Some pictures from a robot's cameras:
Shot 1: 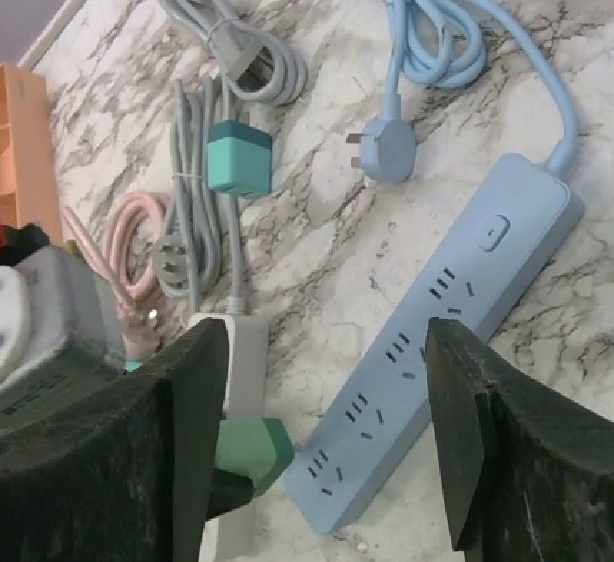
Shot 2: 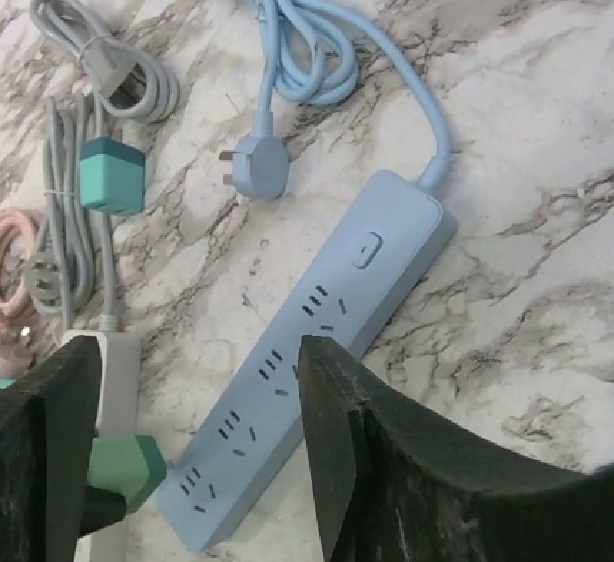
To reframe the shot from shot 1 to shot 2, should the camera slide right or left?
Right
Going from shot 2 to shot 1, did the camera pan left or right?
Left
